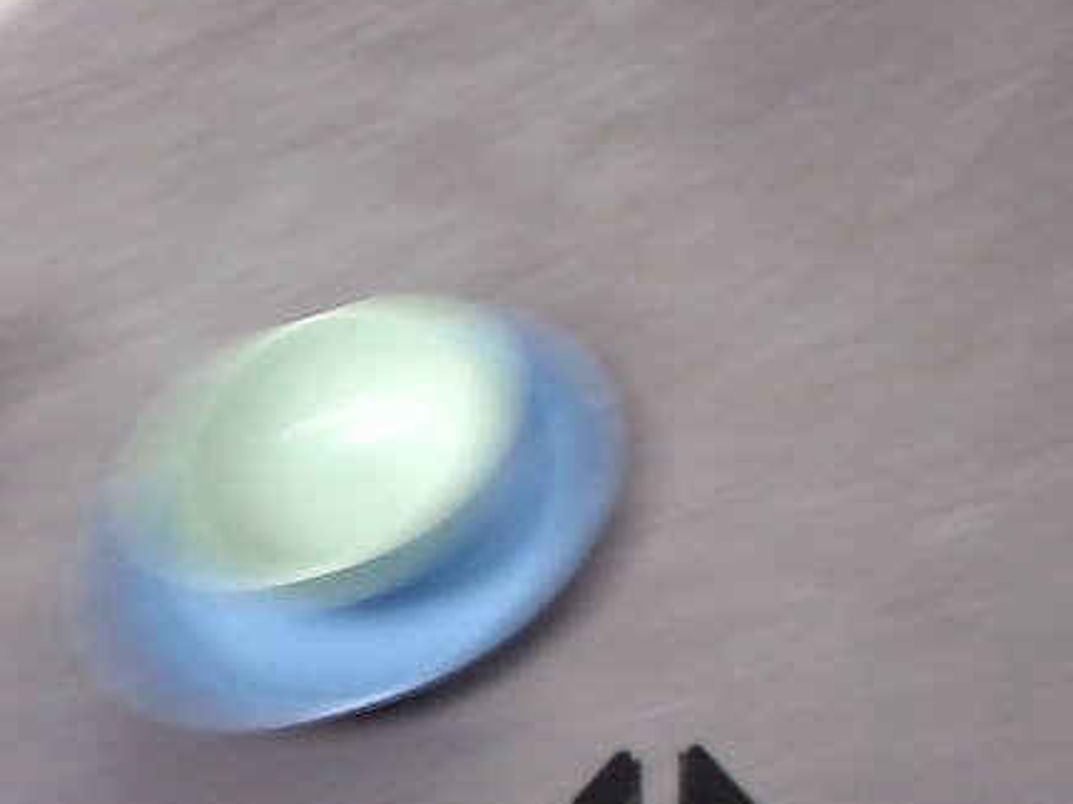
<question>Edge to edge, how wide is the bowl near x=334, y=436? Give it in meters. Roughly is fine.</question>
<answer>around 0.18 m</answer>
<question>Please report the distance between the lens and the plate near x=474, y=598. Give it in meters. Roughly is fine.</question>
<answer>around 0.44 m</answer>
